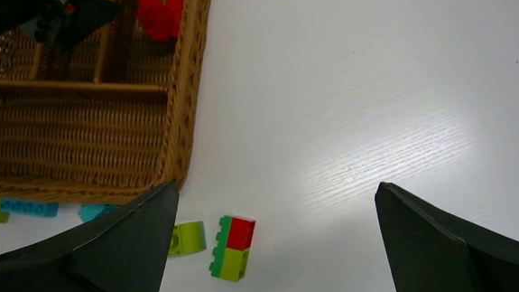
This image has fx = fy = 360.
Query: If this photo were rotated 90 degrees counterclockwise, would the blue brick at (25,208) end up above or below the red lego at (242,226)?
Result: Below
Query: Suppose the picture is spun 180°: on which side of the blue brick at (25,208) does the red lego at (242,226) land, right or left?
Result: Left
